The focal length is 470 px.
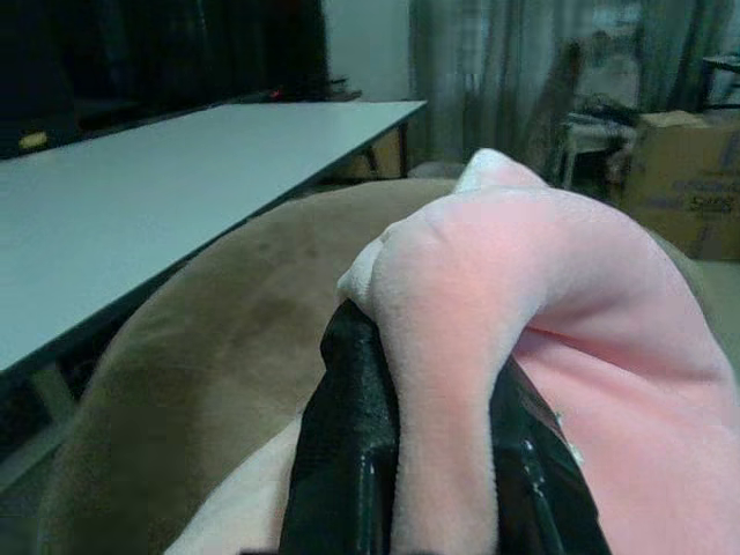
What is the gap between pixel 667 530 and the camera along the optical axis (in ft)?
0.299

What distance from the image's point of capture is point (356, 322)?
0.236ft

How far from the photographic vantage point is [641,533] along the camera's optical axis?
0.090 m

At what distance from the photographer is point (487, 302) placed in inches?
2.56

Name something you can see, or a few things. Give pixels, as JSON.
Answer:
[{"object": "tabletop", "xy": [152, 197]}]

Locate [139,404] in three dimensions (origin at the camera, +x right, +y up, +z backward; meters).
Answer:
(-0.180, -0.097, -0.367)

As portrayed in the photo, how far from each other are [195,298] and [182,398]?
11.5 centimetres

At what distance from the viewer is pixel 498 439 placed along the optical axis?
59 mm

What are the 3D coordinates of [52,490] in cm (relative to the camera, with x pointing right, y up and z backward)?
(-21.7, -14.4, -32.4)

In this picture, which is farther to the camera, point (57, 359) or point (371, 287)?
point (57, 359)

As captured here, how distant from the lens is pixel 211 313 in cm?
45.2

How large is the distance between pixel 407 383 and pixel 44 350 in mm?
465

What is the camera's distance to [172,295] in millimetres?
465

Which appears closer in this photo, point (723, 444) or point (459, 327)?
point (459, 327)

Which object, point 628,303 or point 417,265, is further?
point 628,303

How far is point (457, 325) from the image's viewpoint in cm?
6.3

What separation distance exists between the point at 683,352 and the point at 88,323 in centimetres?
48.5

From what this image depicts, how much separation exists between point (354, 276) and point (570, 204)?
46mm
